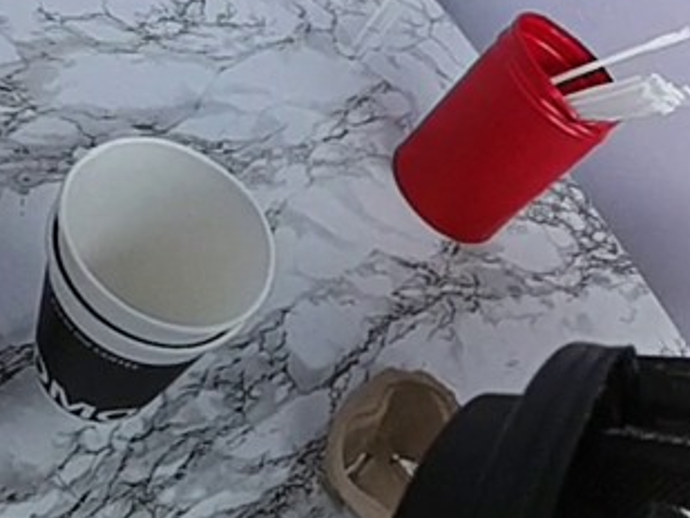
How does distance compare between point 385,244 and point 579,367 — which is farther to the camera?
point 385,244

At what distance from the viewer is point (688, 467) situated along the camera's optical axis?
0.346ft

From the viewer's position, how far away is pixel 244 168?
0.50m

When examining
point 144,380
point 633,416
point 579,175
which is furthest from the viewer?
point 579,175

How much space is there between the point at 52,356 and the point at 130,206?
7.2 cm

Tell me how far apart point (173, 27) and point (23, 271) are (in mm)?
253

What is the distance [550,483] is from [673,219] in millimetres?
736

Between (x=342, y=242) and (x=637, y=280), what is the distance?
0.35m

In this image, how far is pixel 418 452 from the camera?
16.69 inches

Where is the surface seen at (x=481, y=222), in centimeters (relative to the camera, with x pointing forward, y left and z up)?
(56.5, -10.3, 2.8)

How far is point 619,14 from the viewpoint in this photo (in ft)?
2.42

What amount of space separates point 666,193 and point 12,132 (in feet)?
2.05

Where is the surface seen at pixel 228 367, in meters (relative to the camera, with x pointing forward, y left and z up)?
(0.411, 0.064, -0.059)

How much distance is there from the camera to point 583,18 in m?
0.77

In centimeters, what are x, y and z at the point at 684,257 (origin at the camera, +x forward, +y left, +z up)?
(74.2, -35.8, 0.4)

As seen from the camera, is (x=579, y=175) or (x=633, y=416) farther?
(x=579, y=175)

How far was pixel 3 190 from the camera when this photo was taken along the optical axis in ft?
1.30

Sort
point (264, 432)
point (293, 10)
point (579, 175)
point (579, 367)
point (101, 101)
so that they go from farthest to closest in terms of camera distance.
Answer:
point (579, 175), point (293, 10), point (101, 101), point (264, 432), point (579, 367)

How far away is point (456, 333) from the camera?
1.711 feet

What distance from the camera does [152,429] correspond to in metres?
0.37

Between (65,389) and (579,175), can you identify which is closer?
(65,389)

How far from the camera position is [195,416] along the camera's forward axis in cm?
38.3

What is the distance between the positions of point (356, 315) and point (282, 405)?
3.59 inches
